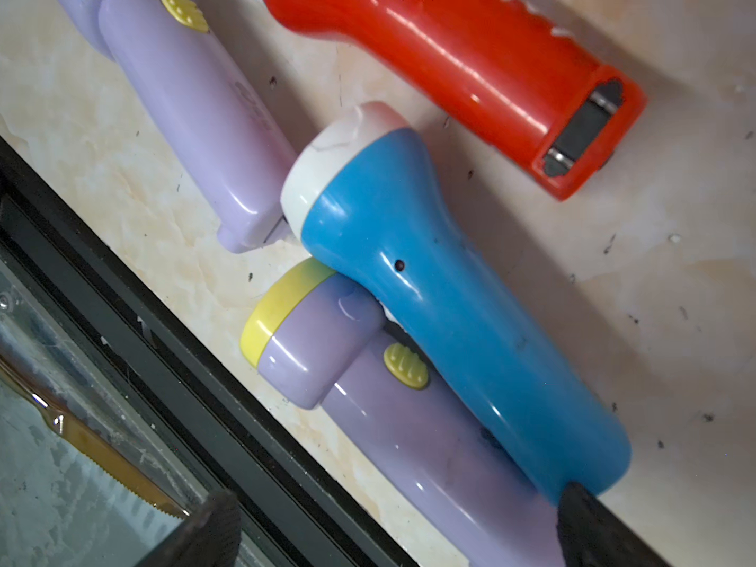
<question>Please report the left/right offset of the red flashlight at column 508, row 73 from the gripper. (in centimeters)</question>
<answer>Right by 2.5 centimeters</answer>
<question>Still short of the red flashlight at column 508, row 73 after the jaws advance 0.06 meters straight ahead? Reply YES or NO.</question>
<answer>NO</answer>
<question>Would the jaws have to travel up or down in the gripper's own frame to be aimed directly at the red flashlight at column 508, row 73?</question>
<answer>Up</answer>
